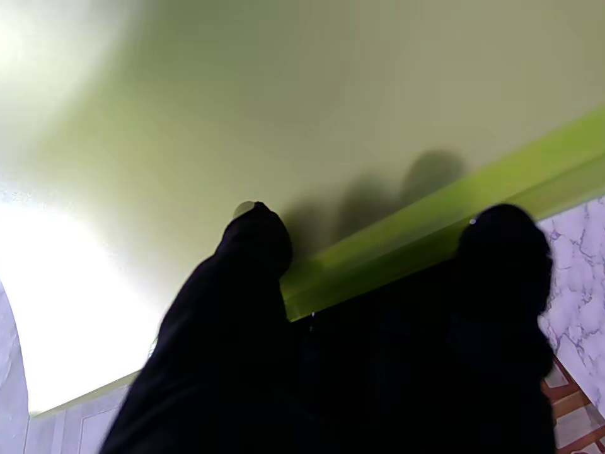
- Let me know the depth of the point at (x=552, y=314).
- 38.8 cm
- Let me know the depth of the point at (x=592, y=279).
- 31.3 cm
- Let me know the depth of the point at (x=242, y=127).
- 14.0 cm
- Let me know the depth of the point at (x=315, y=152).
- 12.9 cm
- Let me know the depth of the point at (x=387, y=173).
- 12.0 cm
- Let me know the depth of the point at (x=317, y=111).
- 13.0 cm
